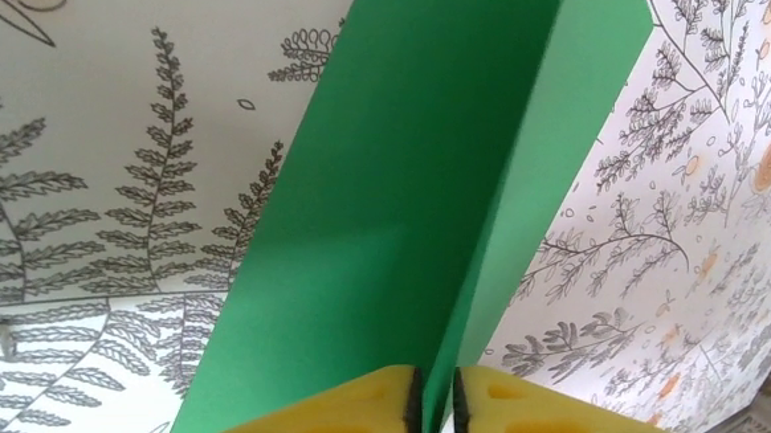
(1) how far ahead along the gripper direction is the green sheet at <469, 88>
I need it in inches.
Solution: 1.7
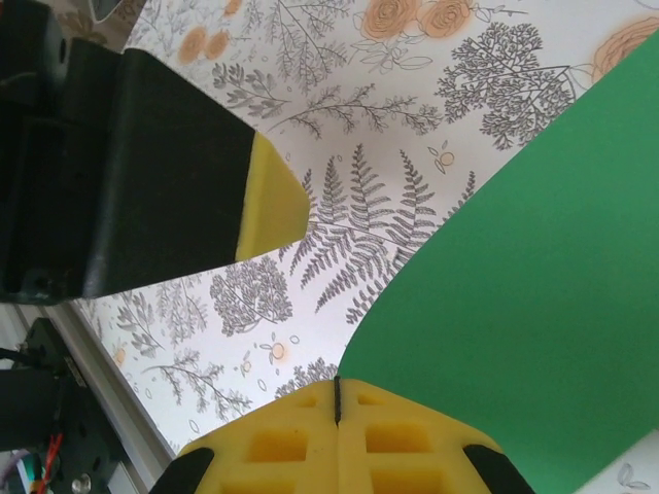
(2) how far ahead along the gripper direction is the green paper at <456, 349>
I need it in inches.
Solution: 1.9
